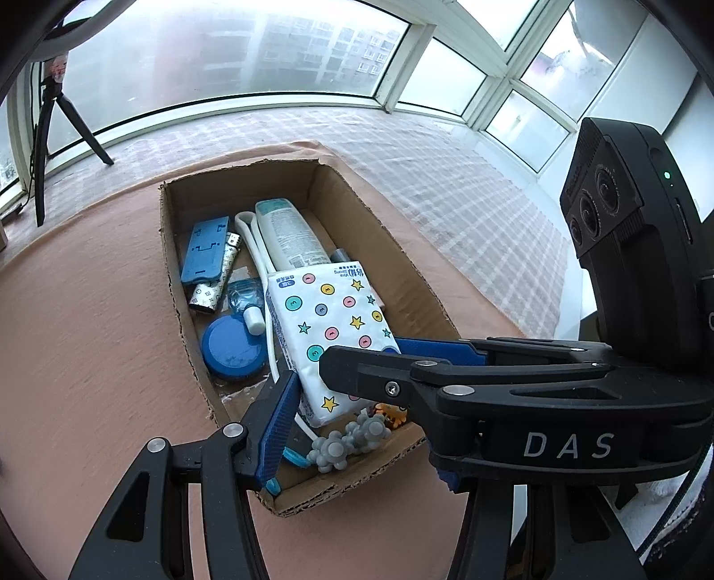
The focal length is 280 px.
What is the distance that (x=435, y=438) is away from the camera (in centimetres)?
6.0

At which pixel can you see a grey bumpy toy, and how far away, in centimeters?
(348, 442), 14.2 centimeters

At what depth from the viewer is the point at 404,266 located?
0.707 ft

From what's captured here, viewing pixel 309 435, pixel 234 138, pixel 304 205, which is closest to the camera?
pixel 309 435

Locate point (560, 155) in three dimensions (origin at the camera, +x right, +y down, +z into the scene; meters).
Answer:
(0.929, -0.685, 0.852)

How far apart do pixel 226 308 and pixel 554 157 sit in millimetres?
1399

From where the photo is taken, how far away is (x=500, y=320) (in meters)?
0.313

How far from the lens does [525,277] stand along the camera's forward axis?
1.366 feet

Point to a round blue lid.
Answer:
(234, 348)

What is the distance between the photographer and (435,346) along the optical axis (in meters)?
0.129

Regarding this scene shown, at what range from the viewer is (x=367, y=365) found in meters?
0.096

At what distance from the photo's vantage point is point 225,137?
0.336m

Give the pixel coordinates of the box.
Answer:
(176, 286)

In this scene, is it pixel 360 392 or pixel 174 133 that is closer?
pixel 360 392

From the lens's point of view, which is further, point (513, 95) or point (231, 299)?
point (513, 95)

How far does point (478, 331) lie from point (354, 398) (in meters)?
0.227

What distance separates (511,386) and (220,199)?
0.253 meters

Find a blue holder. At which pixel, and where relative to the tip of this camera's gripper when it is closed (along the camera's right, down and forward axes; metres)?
(205, 252), offset (-0.124, -0.078, 0.066)

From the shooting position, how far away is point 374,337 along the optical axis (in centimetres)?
12.1

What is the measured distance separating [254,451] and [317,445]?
0.292 ft

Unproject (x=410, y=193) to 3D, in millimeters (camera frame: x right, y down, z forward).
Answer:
(85, -179, 408)
